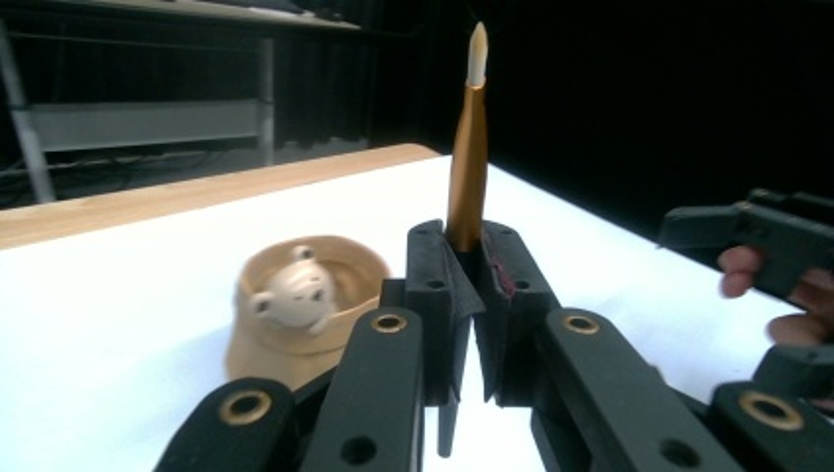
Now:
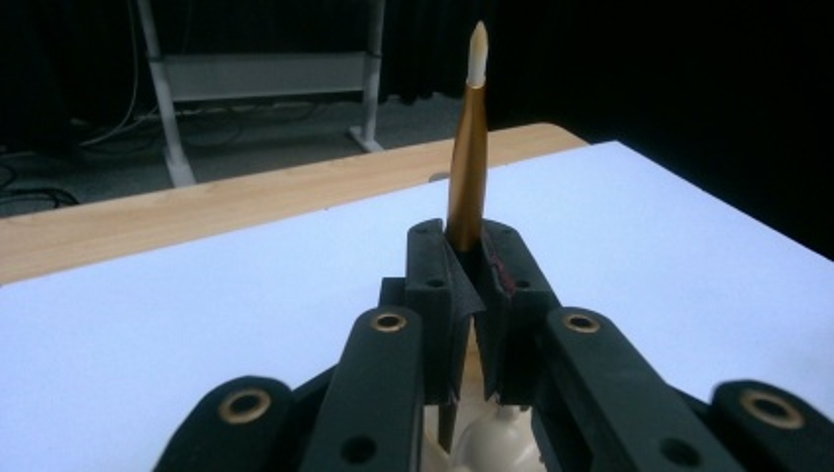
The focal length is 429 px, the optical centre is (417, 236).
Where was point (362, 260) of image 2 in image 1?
[233, 244]
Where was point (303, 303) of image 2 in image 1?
[177, 277]
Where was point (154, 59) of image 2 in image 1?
[18, 108]
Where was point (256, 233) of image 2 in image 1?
[133, 229]
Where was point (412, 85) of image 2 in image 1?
[308, 131]
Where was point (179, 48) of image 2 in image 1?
[50, 97]
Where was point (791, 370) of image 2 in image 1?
[574, 295]
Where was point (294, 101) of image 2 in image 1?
[185, 150]
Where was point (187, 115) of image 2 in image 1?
[63, 168]
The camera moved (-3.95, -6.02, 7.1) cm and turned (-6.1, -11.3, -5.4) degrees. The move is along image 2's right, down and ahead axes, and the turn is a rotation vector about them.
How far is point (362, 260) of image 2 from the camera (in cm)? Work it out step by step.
Same point in image 1: (233, 244)
Lens distortion: small
With the camera's turn undone = (233, 244) rotated by (6.1, 11.3, 5.4) degrees = (328, 186)
Disparity in y = 186 - 260 = -74 px
Pixels from centre = 186 - 236 = -50 px
Depth = (focal length * move down - pixels from centre * move ahead) / disparity = (429 * (-6.02) - (-50) * 7.1) / (-74) = (-2582.58 - (-355)) / (-74) = -2227.58 / (-74) = 30.1 cm
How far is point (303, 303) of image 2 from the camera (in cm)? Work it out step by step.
Same point in image 1: (177, 277)
Lens distortion: small
With the camera's turn undone = (177, 277) rotated by (6.1, 11.3, 5.4) degrees = (278, 213)
Disparity in y = 213 - 303 = -90 px
Pixels from centre = 213 - 236 = -23 px
Depth = (focal length * move down - pixels from centre * move ahead) / disparity = (429 * (-6.02) - (-23) * 7.1) / (-90) = (-2582.58 - (-163.3)) / (-90) = -2419.28 / (-90) = 26.9 cm
